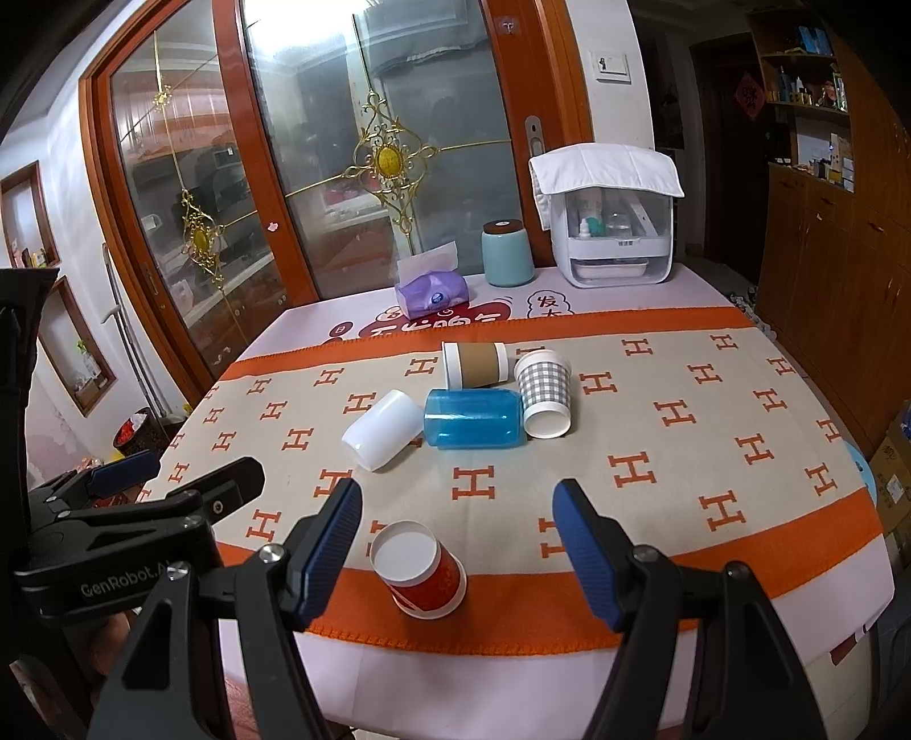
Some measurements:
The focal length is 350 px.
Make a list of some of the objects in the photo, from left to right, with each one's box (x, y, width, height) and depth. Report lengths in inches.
white plastic cup: [342, 390, 82, 81], 15.1 in
red paper cup: [370, 521, 97, 98], 8.8 in
purple tissue pack: [395, 271, 74, 48], 26.7 in
blue plastic cup: [424, 389, 102, 60], 14.8 in
brown paper cup: [442, 343, 67, 47], 17.7 in
teal canister: [481, 219, 53, 68], 27.6 in
checkered paper cup: [515, 350, 56, 89], 15.2 in
white cloth: [529, 143, 155, 88], 20.5 in
clear plastic storage box: [531, 144, 151, 143], 22.7 in

